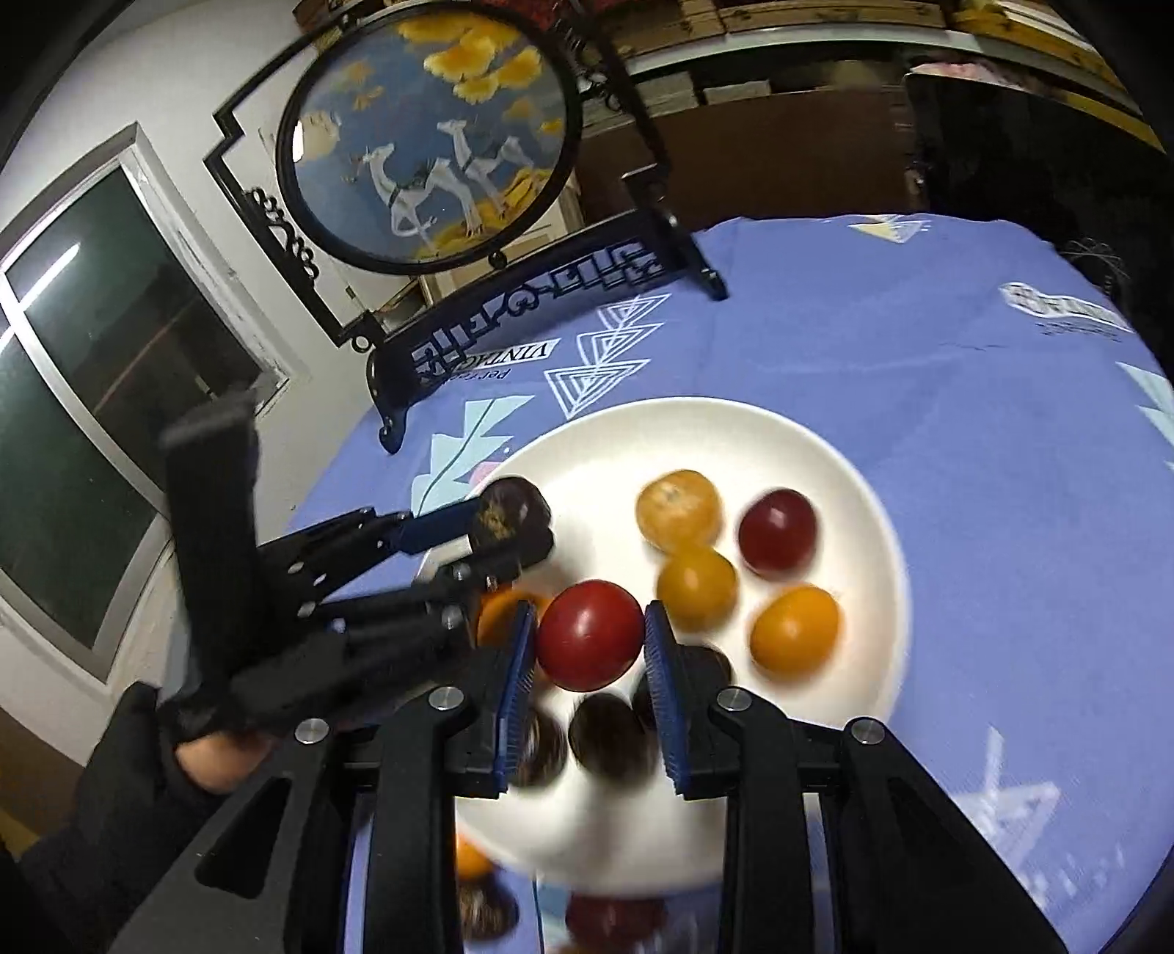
(1) Estimate the real-world distance between the white plate at column 572, row 833 and the dark red tomato at column 593, row 627.
a. 0.056 metres
b. 0.119 metres
c. 0.026 metres
Solution: b. 0.119 metres
(2) Depth reading at the yellow tomato at column 792, row 637?
a. 0.077 metres
b. 0.307 metres
c. 0.154 metres
d. 0.612 metres
Solution: c. 0.154 metres
(3) Give me the range from the camera to the white plate at column 572, row 833.
a. 0.157 metres
b. 0.313 metres
c. 0.623 metres
Solution: a. 0.157 metres
(4) How broad is the dark red tomato at column 593, row 627?
a. 0.064 metres
b. 0.128 metres
c. 0.032 metres
d. 0.258 metres
Solution: c. 0.032 metres
